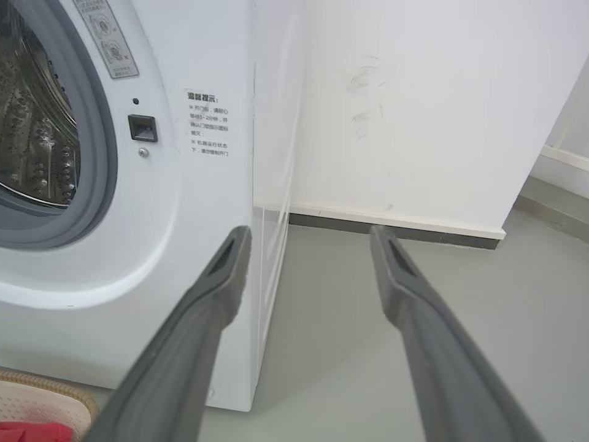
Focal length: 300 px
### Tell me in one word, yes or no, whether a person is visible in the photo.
No

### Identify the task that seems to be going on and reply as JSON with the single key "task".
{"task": "doing laundry"}

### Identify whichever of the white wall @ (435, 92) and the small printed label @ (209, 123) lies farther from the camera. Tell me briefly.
the white wall

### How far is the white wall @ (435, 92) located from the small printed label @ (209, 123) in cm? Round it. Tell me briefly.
It's about 71 cm.

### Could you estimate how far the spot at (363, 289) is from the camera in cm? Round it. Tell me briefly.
The depth is 79 cm.

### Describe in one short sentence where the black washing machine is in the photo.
The washing machine on the left side is white, not black.

